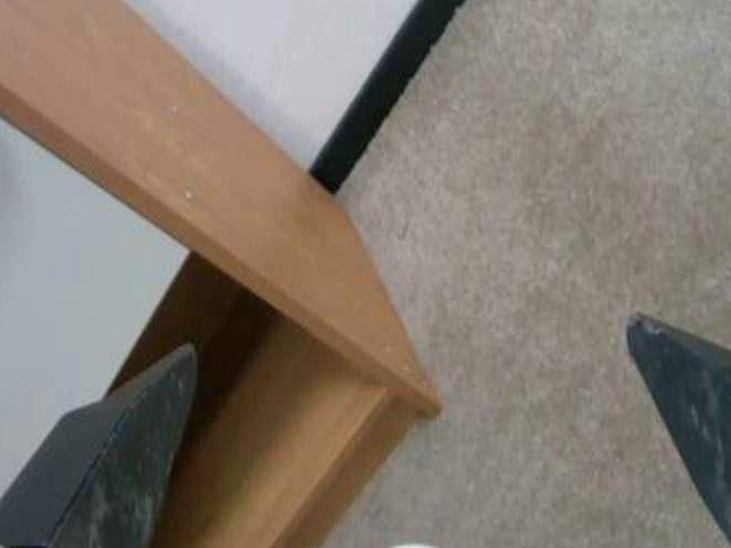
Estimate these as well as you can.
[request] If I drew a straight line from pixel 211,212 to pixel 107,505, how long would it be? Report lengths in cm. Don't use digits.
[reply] Thirty-three centimetres
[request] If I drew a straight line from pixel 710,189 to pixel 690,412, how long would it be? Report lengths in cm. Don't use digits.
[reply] Forty-three centimetres
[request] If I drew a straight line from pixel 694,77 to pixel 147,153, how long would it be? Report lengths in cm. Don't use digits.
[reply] Forty-nine centimetres
